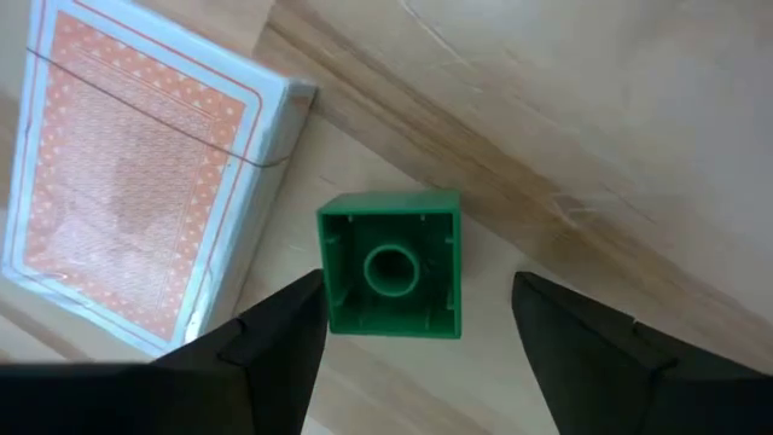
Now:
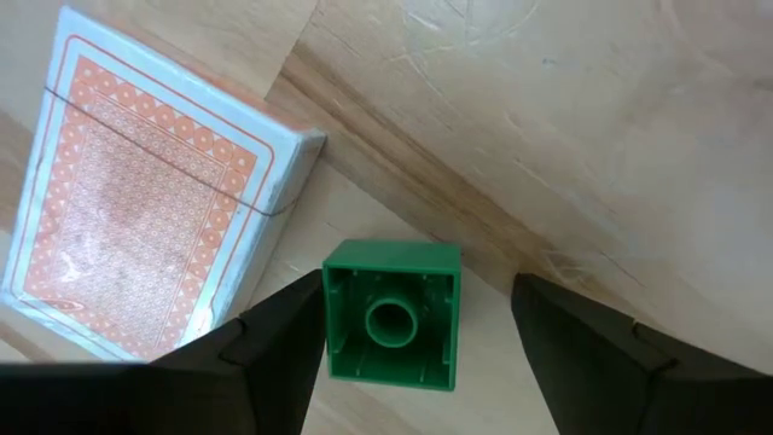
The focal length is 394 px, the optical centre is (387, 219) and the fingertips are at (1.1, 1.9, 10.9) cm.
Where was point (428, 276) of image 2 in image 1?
[426, 217]
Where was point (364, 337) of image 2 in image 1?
[364, 287]
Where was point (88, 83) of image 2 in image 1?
[70, 40]
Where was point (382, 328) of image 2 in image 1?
[382, 276]
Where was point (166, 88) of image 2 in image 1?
[148, 40]
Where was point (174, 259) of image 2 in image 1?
[168, 219]
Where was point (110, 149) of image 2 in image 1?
[96, 108]
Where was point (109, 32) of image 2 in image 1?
out of view
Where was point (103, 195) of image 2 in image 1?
[93, 158]
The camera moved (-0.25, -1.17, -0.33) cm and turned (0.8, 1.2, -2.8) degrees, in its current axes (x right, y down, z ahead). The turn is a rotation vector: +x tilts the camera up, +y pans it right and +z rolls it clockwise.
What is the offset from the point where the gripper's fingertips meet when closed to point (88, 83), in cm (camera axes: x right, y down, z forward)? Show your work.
Match in image 1: (70, 40)
Lens distortion: small
With the camera's turn undone = (70, 40) rotated by (-0.8, -1.2, 2.8) degrees = (67, 28)
Disparity in y = 28 - 83 = -55 px
Pixels from centre = 28 - 219 = -191 px
Depth = (focal length · move down - pixels from centre · move ahead) / disparity = (394 · (-1.17) - (-191) · (-0.33)) / (-55) = (-460.98 - 63.03) / (-55) = -524.01 / (-55) = 9.5 cm
Right of the camera = (x - centre x) · depth / focal length = (88 - 387) · 9.5 / 394 = -7.2 cm
Down from the camera = (y - centre y) · depth / focal length = (83 - 219) · 9.5 / 394 = -3.3 cm
Offset = (right, down, depth) - fingertips = (-7.2, -3.3, 9.5) - (1.1, 1.9, 10.9) = (-8.3, -5.2, -1.4) cm
Between the fingers? no
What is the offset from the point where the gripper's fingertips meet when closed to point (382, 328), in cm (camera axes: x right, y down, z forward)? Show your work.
Match in image 1: (382, 276)
Lens distortion: small
With the camera's turn undone = (382, 276) rotated by (-0.8, -1.2, 2.8) degrees = (371, 281)
Disparity in y = 281 - 328 = -47 px
Pixels from centre = 281 - 219 = 62 px
Depth = (focal length · move down - pixels from centre · move ahead) / disparity = (394 · (-1.17) - 62 · (-0.33)) / (-47) = (-460.98 - (-20.46)) / (-47) = -440.52 / (-47) = 9.4 cm
Right of the camera = (x - centre x) · depth / focal length = (382 - 387) · 9.4 / 394 = -0.1 cm
Down from the camera = (y - centre y) · depth / focal length = (328 - 219) · 9.4 / 394 = 2.6 cm
Offset = (right, down, depth) - fingertips = (-0.1, 2.6, 9.4) - (1.1, 1.9, 10.9) = (-1.2, 0.7, -1.5) cm
Between the fingers? yes
